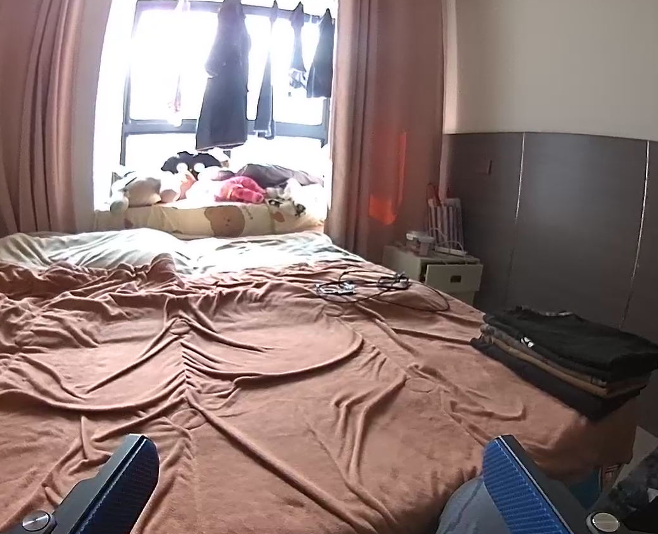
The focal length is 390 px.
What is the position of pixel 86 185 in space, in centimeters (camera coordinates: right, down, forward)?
(-116.7, -43.6, 162.0)

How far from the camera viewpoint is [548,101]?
1.620 meters

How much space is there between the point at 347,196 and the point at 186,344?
4.777ft

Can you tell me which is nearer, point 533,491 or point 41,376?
point 533,491

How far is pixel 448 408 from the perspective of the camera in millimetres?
574

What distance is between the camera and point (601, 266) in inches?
55.45

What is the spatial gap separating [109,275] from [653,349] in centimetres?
144.6

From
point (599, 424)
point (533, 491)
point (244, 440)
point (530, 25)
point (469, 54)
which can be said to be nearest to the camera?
point (533, 491)

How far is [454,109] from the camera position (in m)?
2.246

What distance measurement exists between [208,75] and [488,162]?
172.4cm

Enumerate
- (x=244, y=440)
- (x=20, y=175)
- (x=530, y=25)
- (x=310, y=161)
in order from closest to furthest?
(x=244, y=440) → (x=20, y=175) → (x=530, y=25) → (x=310, y=161)

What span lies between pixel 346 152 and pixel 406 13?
1.008 metres

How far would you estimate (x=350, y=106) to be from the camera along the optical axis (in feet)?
6.431

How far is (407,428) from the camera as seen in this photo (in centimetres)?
51.1

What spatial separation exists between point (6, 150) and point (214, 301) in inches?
56.56

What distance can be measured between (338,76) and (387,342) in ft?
5.362

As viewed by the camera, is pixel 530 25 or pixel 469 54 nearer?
pixel 530 25

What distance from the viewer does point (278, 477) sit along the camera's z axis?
39.4 centimetres

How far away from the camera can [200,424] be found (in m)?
0.485

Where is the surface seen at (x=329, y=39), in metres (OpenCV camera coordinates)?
(0.017, -1.473, 2.209)

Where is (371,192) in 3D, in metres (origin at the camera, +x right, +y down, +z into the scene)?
(0.233, -0.416, 2.135)

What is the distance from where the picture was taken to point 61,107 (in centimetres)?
142.5
